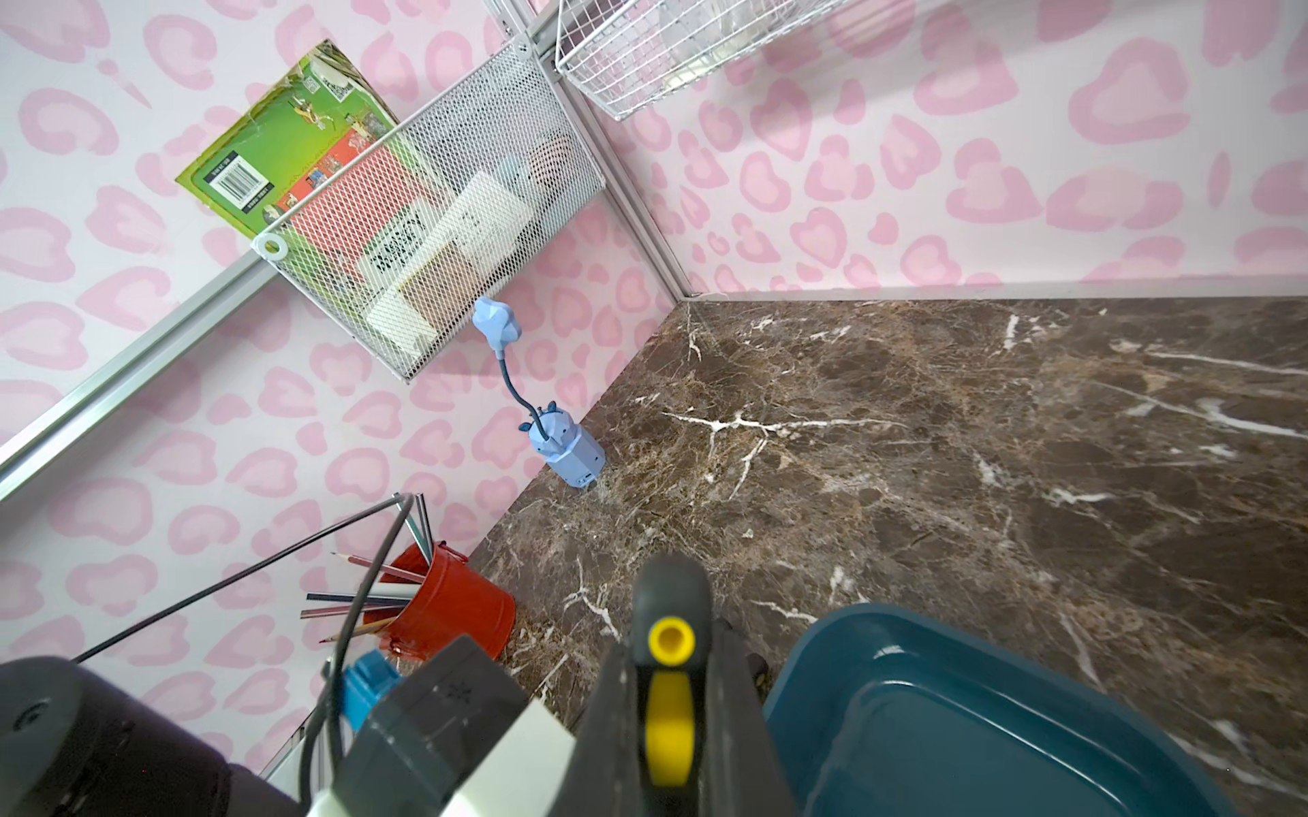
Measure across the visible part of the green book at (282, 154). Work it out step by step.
True size: about 18.8 cm
Edges: (218, 215), (363, 77)
Size in the image = sqrt((363 - 218)^2 + (215 - 77)^2) = 200 px
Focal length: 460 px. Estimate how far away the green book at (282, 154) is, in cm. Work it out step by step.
Distance = focal length * true size / size in the image = 460 * 18.8 / 200 = 43.2 cm
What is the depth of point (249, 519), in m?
0.539
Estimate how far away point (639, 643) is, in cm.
8.1
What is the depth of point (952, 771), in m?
0.235
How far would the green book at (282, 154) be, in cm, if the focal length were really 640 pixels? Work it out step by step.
Distance = focal length * true size / size in the image = 640 * 18.8 / 200 = 60.2 cm
